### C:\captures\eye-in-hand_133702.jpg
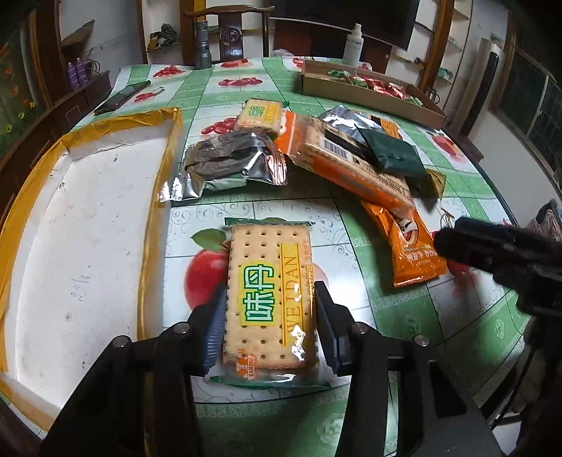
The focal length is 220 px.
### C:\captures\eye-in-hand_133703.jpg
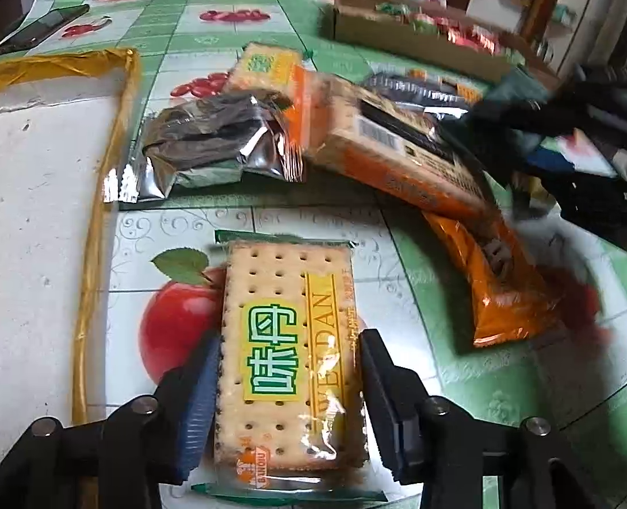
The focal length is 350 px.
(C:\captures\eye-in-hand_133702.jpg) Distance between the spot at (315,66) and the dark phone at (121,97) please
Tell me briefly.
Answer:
About 474 millimetres apart.
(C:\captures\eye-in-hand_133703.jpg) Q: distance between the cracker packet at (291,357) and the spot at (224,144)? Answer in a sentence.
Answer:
My estimate is 106 millimetres.
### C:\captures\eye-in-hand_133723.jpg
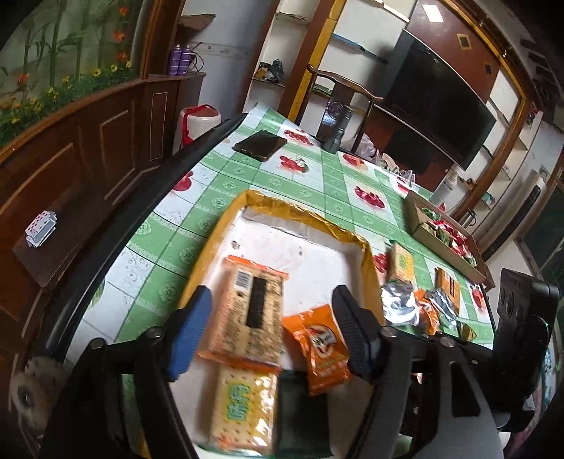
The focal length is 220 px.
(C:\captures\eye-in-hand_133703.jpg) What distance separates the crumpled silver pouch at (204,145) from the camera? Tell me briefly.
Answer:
Around 159 millimetres.
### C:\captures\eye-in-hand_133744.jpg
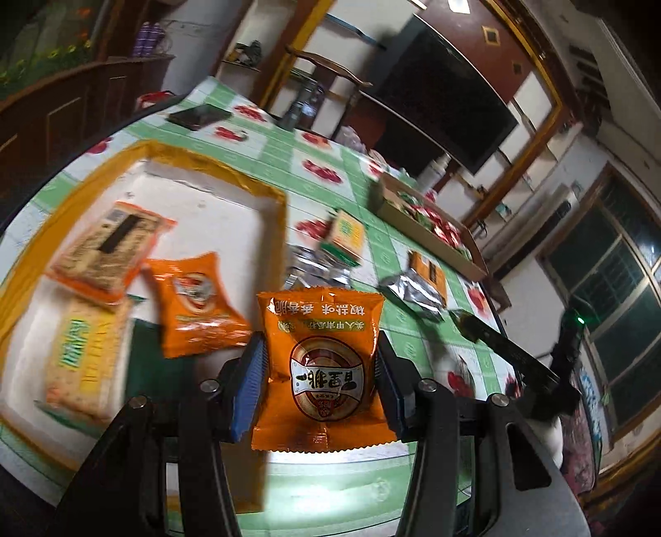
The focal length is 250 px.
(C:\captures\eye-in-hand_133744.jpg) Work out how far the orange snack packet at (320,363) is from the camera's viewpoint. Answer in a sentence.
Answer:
The depth is 106 millimetres.
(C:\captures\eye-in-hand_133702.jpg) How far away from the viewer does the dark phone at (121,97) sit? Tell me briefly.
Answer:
Close to 337 millimetres.
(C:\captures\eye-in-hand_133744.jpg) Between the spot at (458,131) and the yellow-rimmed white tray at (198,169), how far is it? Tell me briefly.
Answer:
Best guess: 1939 millimetres.
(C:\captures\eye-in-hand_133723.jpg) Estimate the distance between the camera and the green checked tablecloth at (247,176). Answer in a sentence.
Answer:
It's roughly 372 millimetres from the lens.
